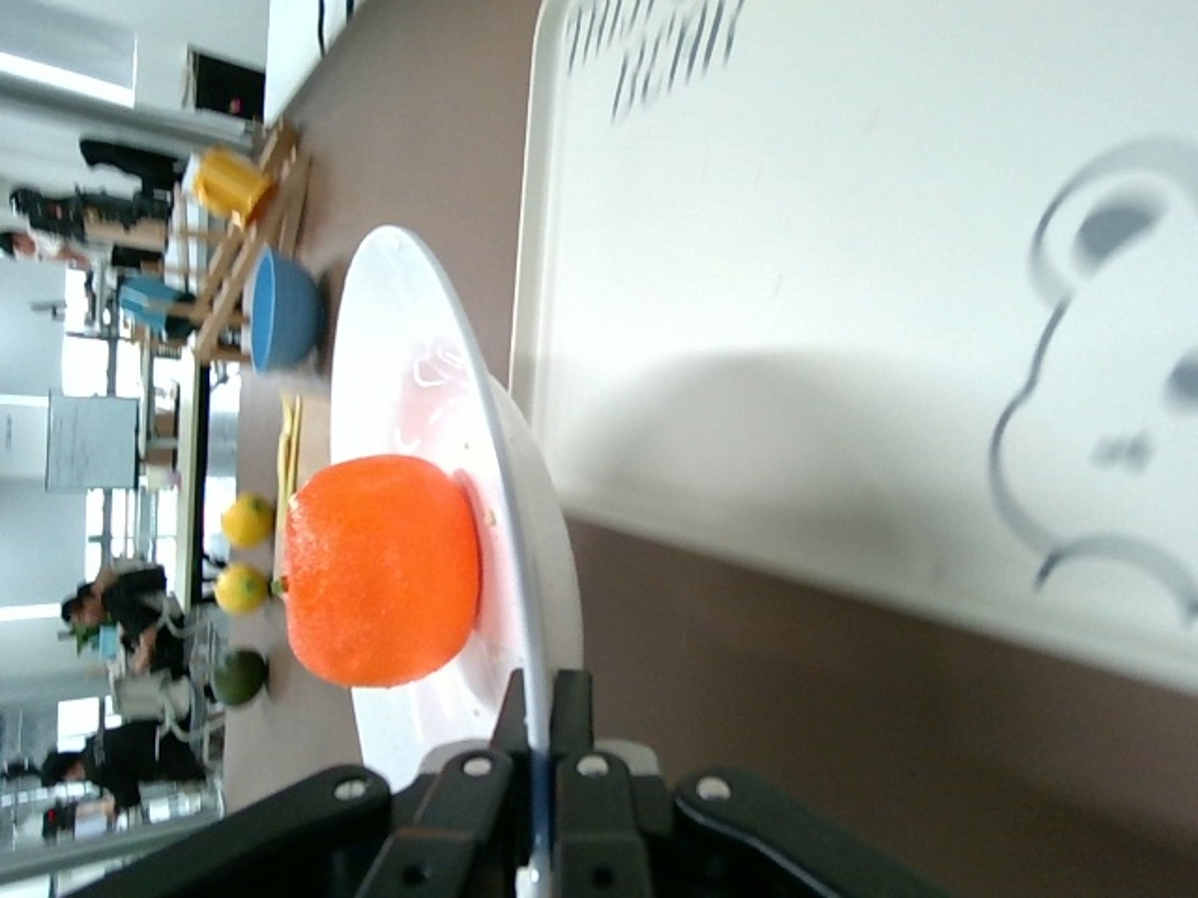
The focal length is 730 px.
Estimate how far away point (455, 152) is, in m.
0.476
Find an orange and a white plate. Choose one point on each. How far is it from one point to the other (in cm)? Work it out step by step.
Orange: at (384, 575), depth ~ 20.1 cm
White plate: at (414, 388), depth ~ 24.8 cm
Gap in the image plane ~ 5.6 cm
Depth gap = 24.8 - 20.1 = 4.7 cm
Distance = sqrt(gap in the image plane**2 + depth gap**2) = sqrt(5.6**2 + 4.7**2) = 7.3 cm
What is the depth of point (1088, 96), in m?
0.162
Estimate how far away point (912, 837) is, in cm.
19.2
